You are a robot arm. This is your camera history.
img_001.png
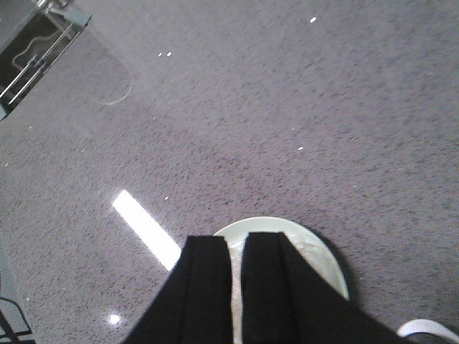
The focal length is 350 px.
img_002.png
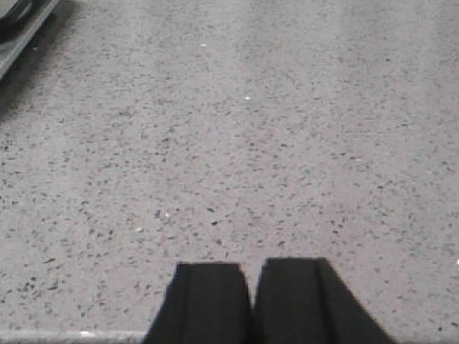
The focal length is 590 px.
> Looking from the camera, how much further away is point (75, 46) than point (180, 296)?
Around 29.0 cm deeper.
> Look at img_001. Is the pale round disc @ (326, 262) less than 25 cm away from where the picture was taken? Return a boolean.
False
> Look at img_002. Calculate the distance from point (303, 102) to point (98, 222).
About 13.7 cm, straight-line.
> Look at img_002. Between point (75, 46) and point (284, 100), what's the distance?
15.0 cm
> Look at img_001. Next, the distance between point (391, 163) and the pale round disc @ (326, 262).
Estimated: 12.0 cm.
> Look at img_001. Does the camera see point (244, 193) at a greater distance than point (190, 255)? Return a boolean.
True
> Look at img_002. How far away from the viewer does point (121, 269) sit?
21.7 cm from the camera.
